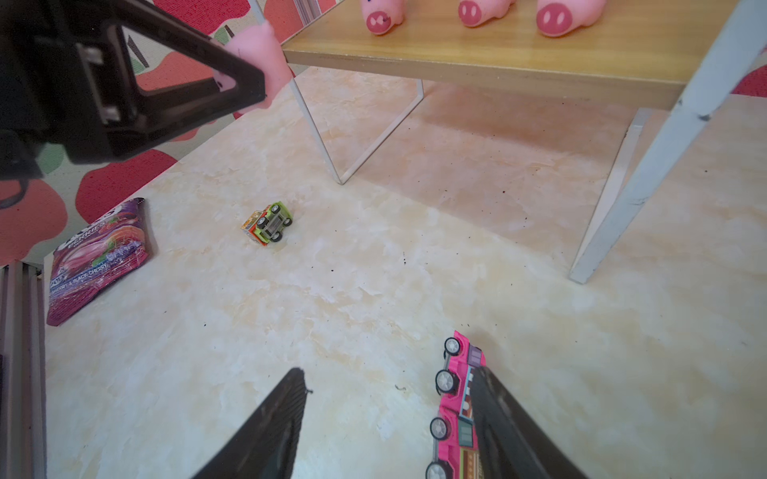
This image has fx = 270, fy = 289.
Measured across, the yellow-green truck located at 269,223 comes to 5.3 centimeters.
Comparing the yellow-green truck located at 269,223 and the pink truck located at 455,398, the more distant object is the yellow-green truck.
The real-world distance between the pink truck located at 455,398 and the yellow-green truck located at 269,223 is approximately 26.5 centimeters.
